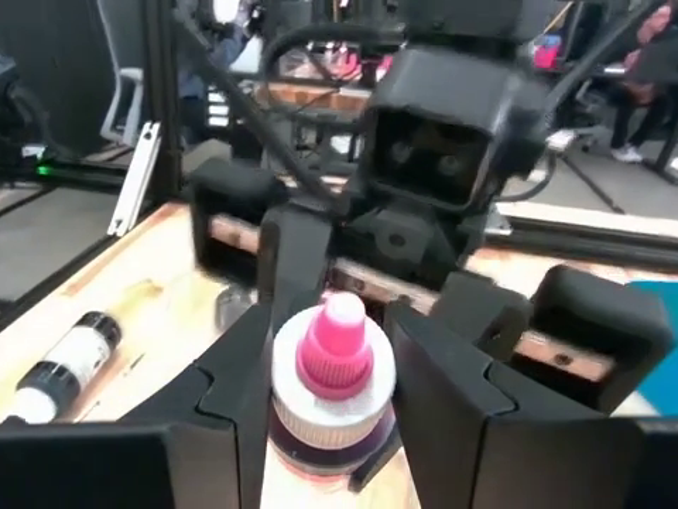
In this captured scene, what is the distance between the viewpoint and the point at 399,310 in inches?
3.97

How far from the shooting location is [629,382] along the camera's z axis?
163 mm

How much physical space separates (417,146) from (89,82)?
3497 mm

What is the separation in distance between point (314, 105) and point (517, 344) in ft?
4.965

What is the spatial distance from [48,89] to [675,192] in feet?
14.259

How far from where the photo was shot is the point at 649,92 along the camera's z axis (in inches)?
155.13

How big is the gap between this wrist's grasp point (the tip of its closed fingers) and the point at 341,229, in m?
0.087

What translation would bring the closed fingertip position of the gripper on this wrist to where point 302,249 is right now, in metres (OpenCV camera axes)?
(-0.013, -0.019, 0.055)

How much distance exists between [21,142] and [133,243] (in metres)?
0.300

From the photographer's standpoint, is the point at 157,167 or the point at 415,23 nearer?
the point at 415,23

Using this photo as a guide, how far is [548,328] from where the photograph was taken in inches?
6.73

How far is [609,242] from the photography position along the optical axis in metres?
0.595

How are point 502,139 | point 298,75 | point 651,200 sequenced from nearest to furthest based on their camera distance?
point 502,139, point 298,75, point 651,200

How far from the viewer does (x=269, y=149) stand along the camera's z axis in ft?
1.807

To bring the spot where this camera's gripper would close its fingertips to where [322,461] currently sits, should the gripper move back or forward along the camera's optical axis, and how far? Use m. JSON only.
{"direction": "back", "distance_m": 0.019}

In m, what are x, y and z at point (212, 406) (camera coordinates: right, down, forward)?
(-0.017, 0.020, 0.061)

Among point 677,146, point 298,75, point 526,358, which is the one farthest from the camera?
point 677,146

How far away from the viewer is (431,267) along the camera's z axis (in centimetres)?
18.5

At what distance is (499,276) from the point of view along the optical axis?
518 mm

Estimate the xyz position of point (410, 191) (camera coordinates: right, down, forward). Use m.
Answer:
(0.028, -0.025, 0.186)

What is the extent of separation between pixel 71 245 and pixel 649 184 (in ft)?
13.541

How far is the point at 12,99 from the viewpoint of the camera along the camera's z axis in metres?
0.596

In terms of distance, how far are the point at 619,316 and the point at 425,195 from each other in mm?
76

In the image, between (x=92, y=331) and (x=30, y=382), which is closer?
(x=30, y=382)

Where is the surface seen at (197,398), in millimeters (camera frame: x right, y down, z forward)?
(-20, 20, 62)

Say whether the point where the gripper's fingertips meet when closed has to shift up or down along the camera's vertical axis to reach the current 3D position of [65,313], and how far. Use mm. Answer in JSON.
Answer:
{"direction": "down", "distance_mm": 34}
